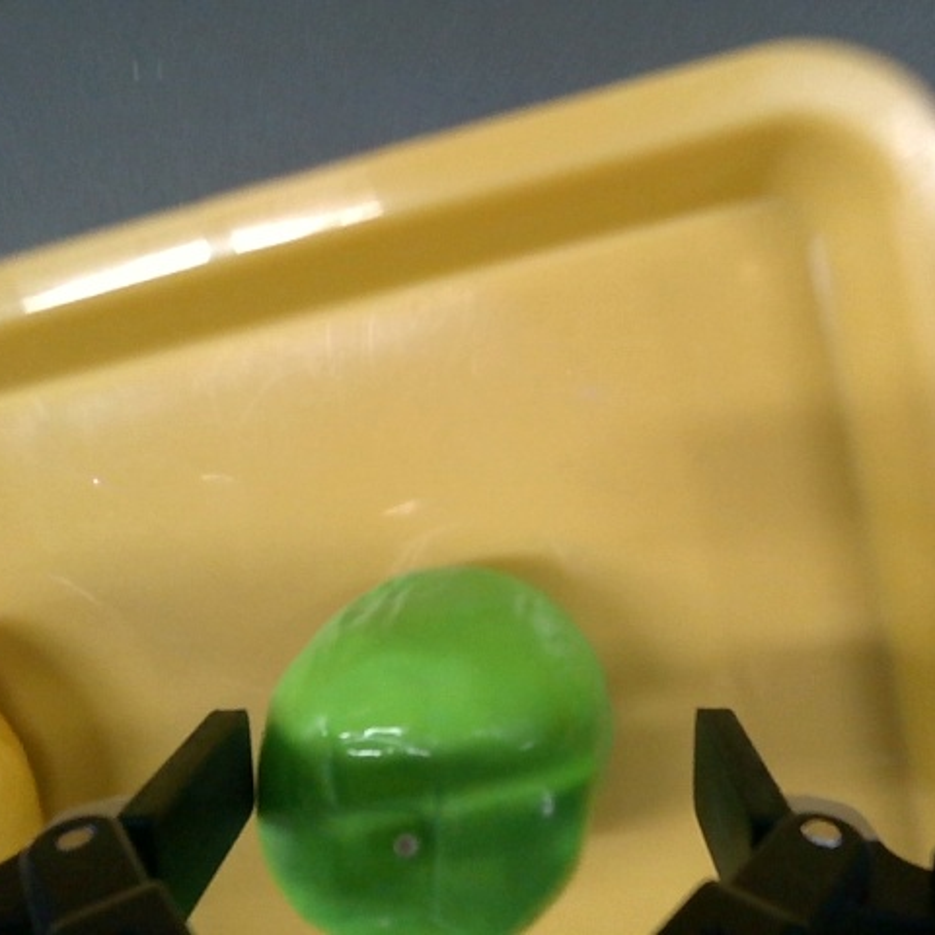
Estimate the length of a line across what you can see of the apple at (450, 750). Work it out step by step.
Physical size ≈ 6.6 cm
Edges: (261, 750), (608, 750)
Apparent size = 608 - 261 = 347 px
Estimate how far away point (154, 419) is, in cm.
19.6
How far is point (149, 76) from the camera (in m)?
0.19
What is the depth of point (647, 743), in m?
0.20
